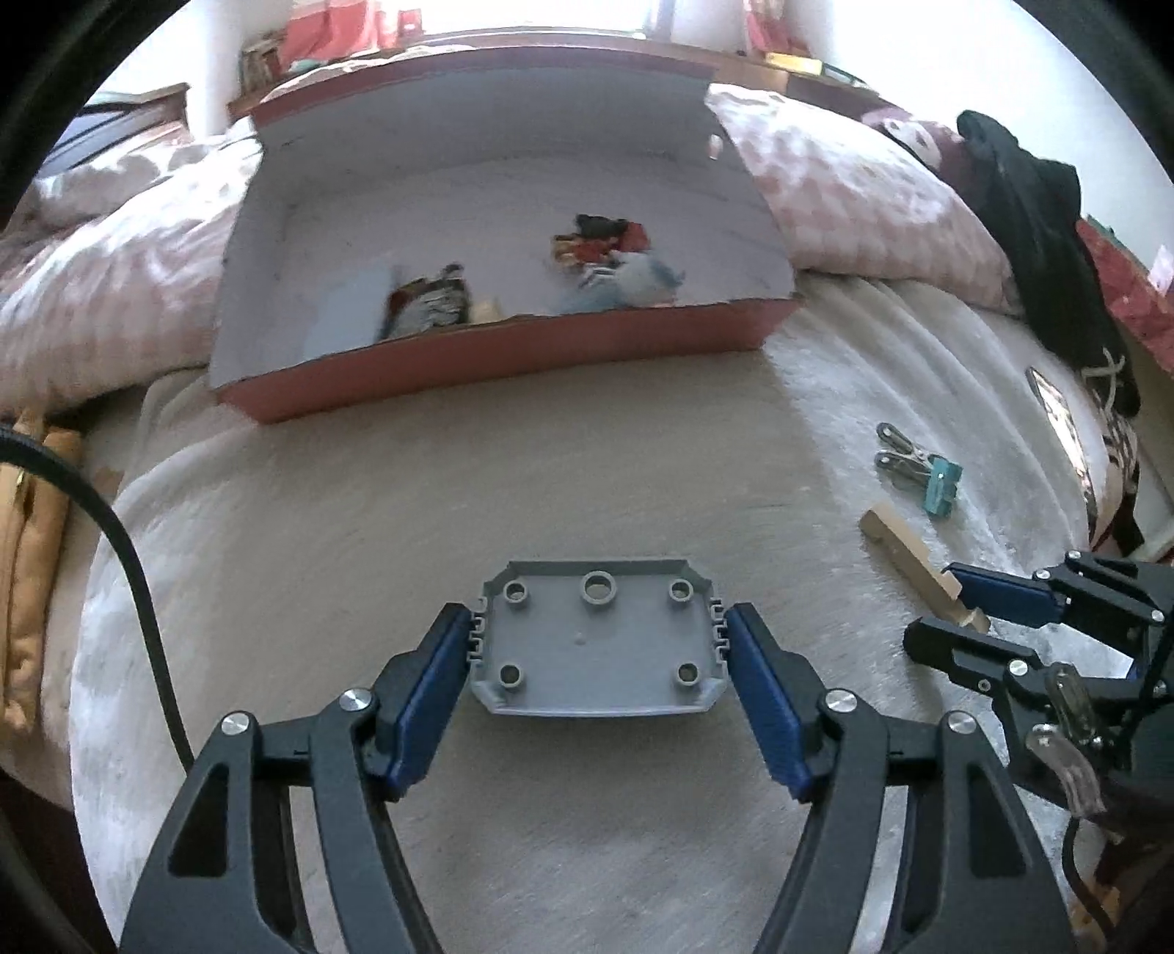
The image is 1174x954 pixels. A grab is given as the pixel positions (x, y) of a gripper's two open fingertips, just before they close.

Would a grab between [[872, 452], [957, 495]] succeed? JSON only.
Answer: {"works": true}

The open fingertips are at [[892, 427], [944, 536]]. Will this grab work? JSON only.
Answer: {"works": false, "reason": "slips"}

